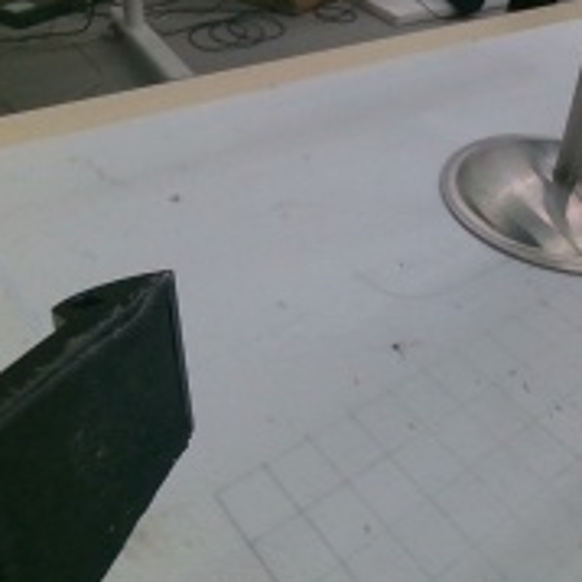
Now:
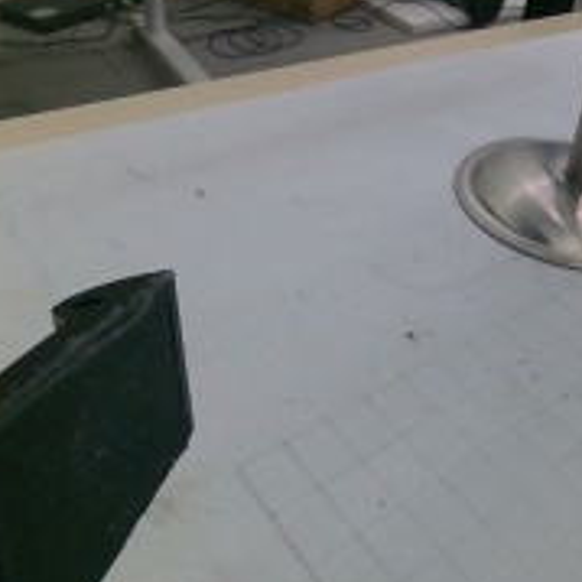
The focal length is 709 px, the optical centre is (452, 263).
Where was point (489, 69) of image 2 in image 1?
[474, 64]
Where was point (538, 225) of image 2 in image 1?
[527, 227]
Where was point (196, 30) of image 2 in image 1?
[176, 24]
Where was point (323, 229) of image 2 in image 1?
[304, 234]
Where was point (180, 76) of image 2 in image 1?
[161, 71]
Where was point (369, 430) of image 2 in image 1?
[353, 449]
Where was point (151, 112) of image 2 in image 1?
[124, 113]
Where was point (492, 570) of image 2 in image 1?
out of view
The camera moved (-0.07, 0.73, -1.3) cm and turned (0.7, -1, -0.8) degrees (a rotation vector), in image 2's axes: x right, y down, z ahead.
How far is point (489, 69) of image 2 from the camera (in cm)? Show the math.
Match in image 1: (474, 64)
Lens distortion: small
Corrected for the turn = (474, 64) rotated by (-0.7, 1, 0.8) degrees = (489, 74)
Disparity in y = 74 - 69 = 5 px, too small to triangulate
Estimated depth ~ 60.0 cm
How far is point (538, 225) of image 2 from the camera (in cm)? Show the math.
Match in image 1: (527, 227)
Lens distortion: small
Corrected for the turn = (527, 227) rotated by (-0.7, 1, 0.8) degrees = (540, 237)
Disparity in y = 237 - 225 = 12 px
Pixels from centre = 237 - 263 = -26 px
Depth = (focal length * move down - pixels from centre * move ahead) / disparity = (709 * 0.73 - (-26) * (-1.3)) / 12 = (517.57 - 33.8) / 12 = 483.77 / 12 = 40.3 cm
